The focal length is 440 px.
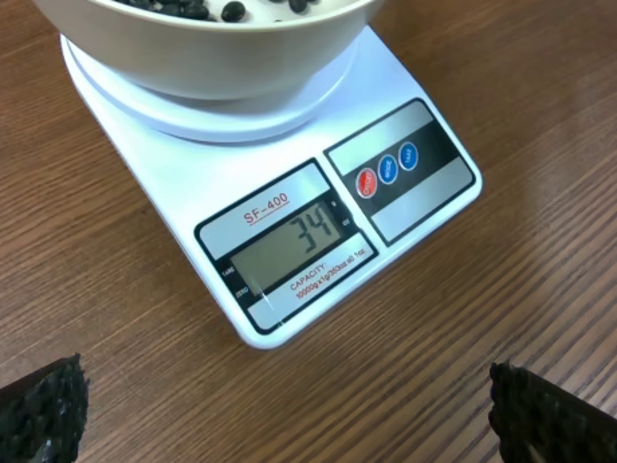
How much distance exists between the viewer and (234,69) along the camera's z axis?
0.145 meters

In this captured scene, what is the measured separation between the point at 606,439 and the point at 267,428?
14.9 centimetres

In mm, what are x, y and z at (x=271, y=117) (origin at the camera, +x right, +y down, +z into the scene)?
(-17, -51, 196)

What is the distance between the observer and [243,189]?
0.195 meters

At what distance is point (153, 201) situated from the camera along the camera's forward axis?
18.9 centimetres

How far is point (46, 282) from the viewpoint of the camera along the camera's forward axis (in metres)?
0.188

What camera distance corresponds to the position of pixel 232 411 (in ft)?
0.618

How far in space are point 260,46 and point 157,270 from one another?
115 mm

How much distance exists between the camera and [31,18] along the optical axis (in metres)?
0.227

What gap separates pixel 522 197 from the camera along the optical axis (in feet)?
0.847

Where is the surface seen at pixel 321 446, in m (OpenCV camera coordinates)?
(0.005, 0.095, 0.192)

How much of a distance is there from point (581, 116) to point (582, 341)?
150 mm

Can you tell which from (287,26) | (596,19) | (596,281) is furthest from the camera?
(596,19)

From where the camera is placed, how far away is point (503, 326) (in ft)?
0.753

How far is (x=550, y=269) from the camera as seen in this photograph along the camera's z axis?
0.810ft

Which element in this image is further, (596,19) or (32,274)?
(596,19)

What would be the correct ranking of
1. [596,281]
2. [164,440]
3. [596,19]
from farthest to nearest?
1. [596,19]
2. [596,281]
3. [164,440]

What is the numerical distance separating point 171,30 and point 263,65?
3.4 cm

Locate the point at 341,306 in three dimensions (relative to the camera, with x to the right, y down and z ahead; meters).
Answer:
(0.016, 0.037, 0.214)

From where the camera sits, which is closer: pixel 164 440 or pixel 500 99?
pixel 164 440

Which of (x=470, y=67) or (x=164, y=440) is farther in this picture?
(x=470, y=67)

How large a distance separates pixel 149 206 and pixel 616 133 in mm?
298

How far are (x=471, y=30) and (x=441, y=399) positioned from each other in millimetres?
236
